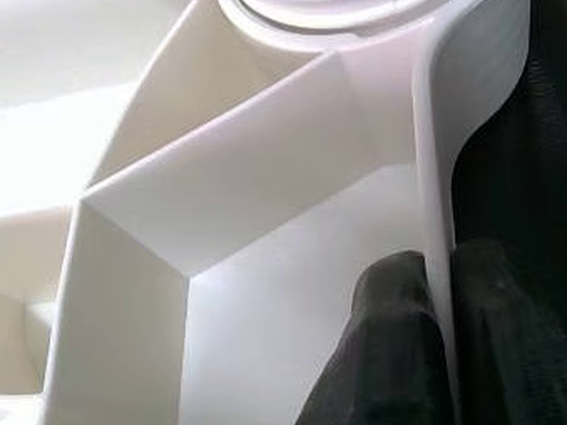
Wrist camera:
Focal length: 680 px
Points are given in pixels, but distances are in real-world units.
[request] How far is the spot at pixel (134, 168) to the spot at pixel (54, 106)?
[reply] 8.7 cm
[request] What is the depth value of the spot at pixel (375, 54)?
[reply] 11.1 cm
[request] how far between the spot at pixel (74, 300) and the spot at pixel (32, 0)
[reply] 7.6 cm
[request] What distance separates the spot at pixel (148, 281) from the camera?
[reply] 14.2 cm
